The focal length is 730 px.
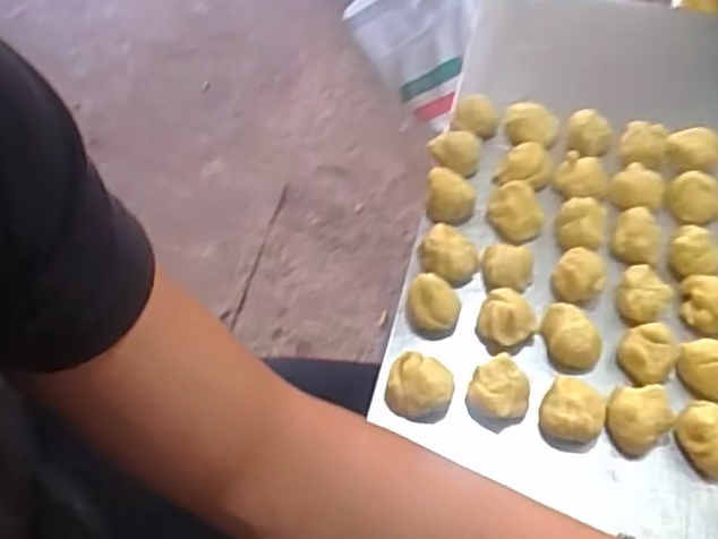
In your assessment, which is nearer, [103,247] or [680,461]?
[103,247]

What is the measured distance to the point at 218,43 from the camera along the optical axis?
5.577ft

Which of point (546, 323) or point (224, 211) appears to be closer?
point (546, 323)

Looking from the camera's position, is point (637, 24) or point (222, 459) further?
point (637, 24)

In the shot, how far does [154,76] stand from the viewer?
65.36 inches

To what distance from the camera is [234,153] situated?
5.397ft

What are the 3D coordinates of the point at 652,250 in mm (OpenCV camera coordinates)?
(223, -14, 557)

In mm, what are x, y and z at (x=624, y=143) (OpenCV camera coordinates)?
(227, -108, 626)

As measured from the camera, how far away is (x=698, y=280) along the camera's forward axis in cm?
53.4

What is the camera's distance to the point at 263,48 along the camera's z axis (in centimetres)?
170.9

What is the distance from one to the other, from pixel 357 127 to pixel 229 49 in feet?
1.138

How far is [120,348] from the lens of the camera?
1.092ft

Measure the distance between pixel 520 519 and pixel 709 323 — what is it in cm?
23.9

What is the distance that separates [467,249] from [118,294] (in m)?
0.296

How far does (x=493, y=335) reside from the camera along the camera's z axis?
514 mm

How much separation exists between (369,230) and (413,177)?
0.488ft

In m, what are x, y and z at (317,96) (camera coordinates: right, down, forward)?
(-0.095, -0.398, 1.688)

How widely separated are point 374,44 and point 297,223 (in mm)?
572

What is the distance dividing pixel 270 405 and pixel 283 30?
57.29 inches

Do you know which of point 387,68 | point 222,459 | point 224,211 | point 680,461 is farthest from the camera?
point 224,211

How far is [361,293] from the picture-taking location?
4.700ft

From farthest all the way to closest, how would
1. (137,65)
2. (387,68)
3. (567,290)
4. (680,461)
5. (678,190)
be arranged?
(137,65) → (387,68) → (678,190) → (567,290) → (680,461)

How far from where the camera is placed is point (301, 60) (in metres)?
1.690
